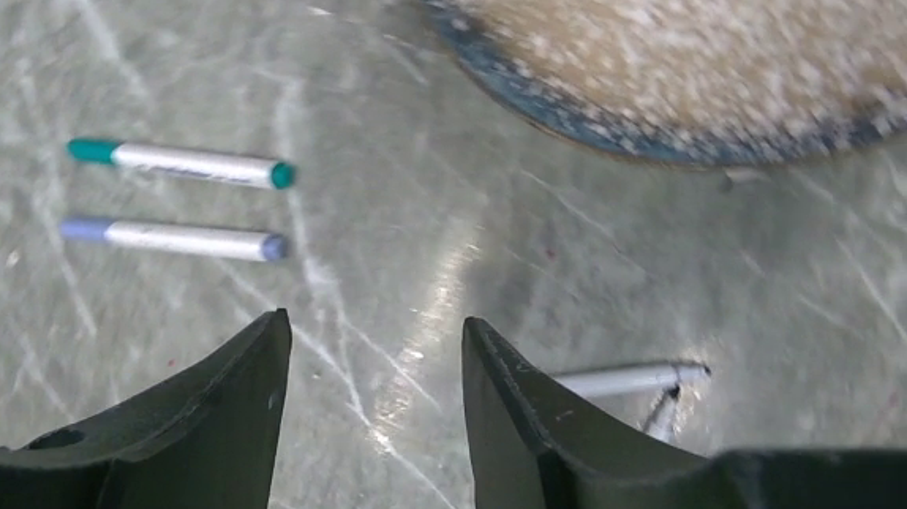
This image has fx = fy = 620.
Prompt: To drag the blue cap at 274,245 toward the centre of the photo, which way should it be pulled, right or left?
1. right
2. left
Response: 1. right

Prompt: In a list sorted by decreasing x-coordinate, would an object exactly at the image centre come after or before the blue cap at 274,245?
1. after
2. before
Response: 2. before

